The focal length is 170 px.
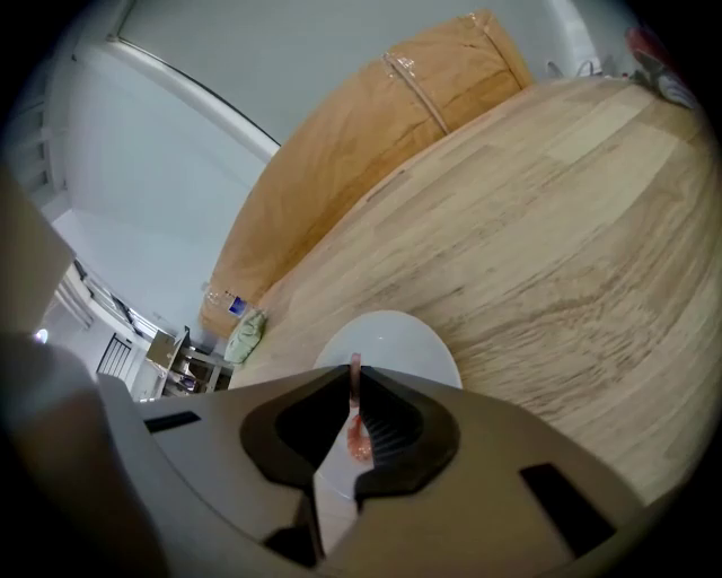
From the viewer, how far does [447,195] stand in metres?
0.200

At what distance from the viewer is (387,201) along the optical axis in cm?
32.2

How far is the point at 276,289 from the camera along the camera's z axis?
0.603 meters

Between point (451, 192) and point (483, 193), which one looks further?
point (451, 192)

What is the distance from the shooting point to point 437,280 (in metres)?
0.150

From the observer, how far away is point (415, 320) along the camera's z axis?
12.8 centimetres

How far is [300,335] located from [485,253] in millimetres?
286

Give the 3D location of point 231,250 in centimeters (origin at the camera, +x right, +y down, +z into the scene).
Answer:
(-53.0, -14.8, 59.6)

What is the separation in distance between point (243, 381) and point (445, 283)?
533 mm

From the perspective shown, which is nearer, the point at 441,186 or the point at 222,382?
the point at 441,186

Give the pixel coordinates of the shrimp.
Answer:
[358,439]

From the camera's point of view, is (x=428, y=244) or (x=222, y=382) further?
(x=222, y=382)

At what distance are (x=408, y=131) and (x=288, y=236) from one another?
0.496 meters

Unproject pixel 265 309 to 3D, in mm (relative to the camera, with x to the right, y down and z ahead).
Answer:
(-349, 88, 577)

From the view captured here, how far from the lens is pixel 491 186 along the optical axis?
15.1 cm

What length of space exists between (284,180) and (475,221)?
1.666 feet

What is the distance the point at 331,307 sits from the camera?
0.257 metres

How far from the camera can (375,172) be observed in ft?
1.402
